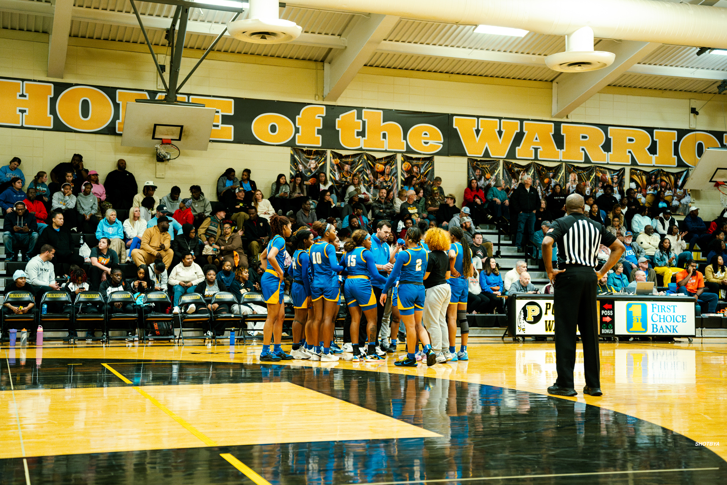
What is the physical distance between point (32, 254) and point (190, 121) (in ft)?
14.4

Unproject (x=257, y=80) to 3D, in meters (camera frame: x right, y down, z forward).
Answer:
(-2.82, -4.31, 18.12)

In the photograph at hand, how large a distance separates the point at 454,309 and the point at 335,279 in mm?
1636

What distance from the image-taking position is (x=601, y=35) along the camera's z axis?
14.3 metres

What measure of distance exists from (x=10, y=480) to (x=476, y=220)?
16278 mm

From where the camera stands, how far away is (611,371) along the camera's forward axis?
8.02 meters

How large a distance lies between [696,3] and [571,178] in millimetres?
6006

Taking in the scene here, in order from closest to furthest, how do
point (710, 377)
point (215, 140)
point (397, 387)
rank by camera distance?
point (397, 387)
point (710, 377)
point (215, 140)

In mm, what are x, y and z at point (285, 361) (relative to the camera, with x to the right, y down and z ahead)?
(-985, 1497, 8555)

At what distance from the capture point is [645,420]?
187 inches

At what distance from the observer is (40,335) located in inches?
421

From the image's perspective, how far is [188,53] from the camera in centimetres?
1759

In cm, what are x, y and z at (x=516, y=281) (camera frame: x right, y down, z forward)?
(329, 83, 1460)

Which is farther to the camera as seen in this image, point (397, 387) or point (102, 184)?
point (102, 184)

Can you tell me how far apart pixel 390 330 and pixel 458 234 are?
2.11 metres

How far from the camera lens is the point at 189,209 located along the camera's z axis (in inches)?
615

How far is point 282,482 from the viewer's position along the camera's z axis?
3.10 m

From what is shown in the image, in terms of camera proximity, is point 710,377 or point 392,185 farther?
point 392,185

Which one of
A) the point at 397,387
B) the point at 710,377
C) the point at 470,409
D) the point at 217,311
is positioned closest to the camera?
the point at 470,409

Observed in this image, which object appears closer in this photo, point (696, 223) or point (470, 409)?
point (470, 409)

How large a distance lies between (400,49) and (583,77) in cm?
553

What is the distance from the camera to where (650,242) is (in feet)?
61.0

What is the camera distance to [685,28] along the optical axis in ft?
47.4
